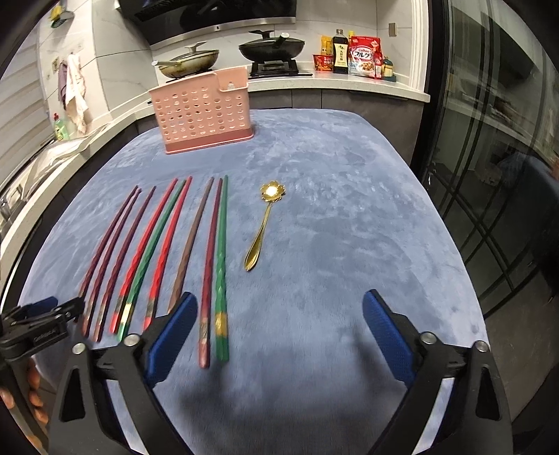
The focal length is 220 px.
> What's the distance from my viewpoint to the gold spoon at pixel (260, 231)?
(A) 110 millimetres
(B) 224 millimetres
(B)
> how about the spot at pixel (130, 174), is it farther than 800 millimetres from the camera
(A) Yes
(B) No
(B)
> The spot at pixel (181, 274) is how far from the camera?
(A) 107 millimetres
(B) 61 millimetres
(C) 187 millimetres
(C)
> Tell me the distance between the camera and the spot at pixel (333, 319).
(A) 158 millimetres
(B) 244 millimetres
(A)
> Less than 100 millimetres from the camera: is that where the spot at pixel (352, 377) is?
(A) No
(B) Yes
(A)
